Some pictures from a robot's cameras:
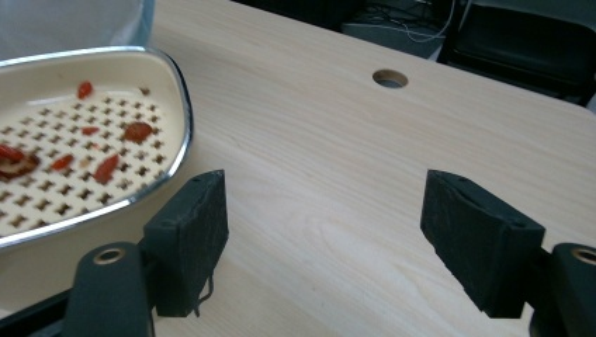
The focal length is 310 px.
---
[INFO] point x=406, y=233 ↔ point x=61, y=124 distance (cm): 27
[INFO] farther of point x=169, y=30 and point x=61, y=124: point x=169, y=30
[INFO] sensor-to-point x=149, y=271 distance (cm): 6
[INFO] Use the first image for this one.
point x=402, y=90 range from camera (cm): 41
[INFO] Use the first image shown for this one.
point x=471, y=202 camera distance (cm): 8
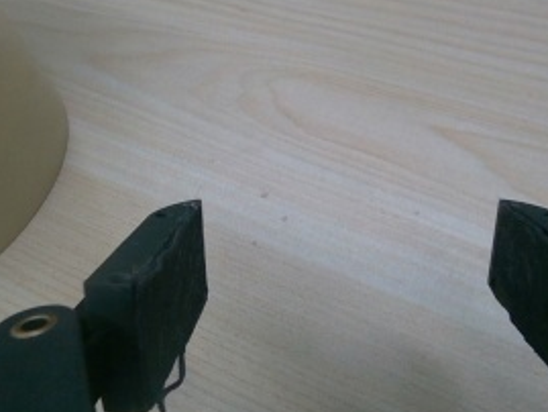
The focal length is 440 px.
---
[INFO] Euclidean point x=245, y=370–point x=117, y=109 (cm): 12
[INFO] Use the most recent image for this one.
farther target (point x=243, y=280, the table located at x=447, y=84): table located at x=447, y=84
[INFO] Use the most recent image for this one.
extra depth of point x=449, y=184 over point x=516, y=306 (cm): 7
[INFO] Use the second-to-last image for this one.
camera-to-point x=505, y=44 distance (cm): 96
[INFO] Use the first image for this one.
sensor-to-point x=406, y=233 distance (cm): 26
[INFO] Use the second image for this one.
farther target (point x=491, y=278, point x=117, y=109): point x=117, y=109
